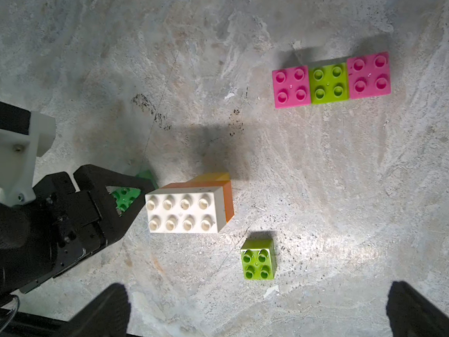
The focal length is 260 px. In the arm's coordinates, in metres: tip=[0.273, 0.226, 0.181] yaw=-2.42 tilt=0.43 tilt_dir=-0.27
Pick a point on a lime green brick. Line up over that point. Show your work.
Lime green brick: pixel (328, 78)
Going straight down, the gripper lands at: (297, 183)
Offset right in the picture ≈ 0.025 m
Offset up in the picture ≈ 0.095 m
Picture right, in the arm's axes = (cos(yaw), sin(yaw)) = (cos(-2.42), sin(-2.42)) = (-0.751, -0.661)
Picture up, in the arm's axes = (-sin(yaw), cos(yaw)) = (0.661, -0.751)
Move = offset right * picture right + offset up * picture up = 0.025 * (-0.751, -0.661) + 0.095 * (0.661, -0.751) = (0.044, -0.088) m
New position = tip + move = (0.273, 0.226) + (0.044, -0.088) = (0.317, 0.138) m
Distance to move = sqrt(0.044^2 + (-0.088)^2) = 0.098 m
Lined up before moving (within 0.02 m)? 0.098 >= 0.02, so no
